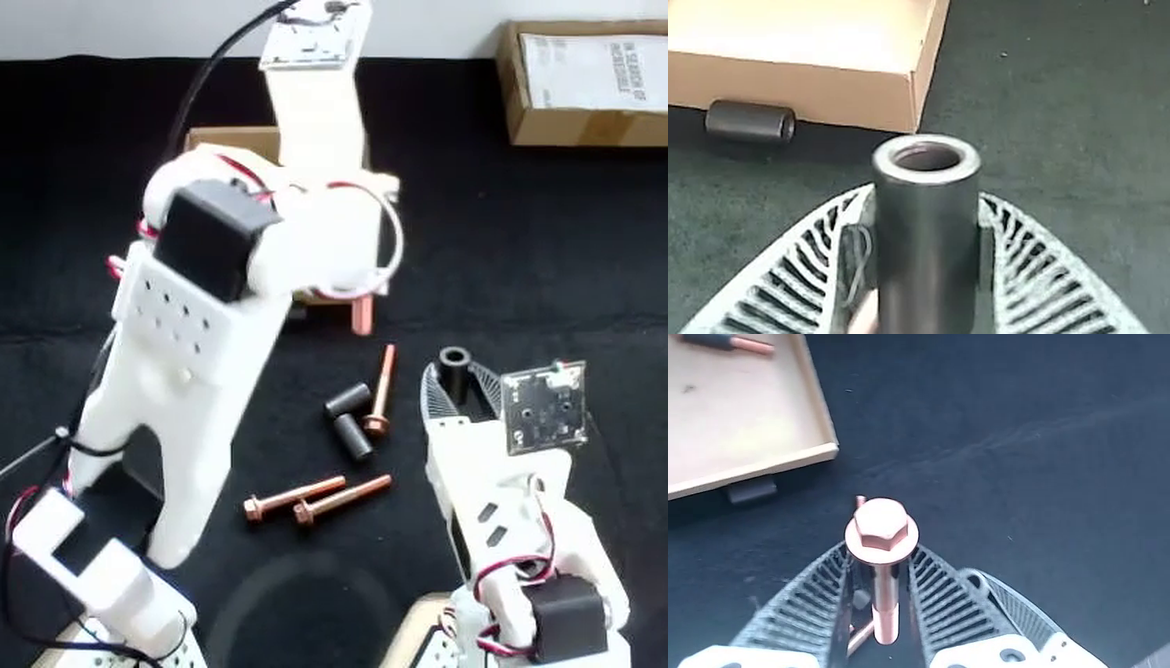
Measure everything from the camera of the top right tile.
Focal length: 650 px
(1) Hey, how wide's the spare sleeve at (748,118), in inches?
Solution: 0.7in
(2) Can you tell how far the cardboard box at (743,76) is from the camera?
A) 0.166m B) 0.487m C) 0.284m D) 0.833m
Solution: C
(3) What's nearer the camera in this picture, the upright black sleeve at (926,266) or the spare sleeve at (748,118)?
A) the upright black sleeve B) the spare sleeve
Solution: A
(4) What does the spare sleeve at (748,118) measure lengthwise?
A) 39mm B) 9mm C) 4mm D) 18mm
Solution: A
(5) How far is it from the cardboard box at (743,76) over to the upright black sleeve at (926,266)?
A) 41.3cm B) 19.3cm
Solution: B
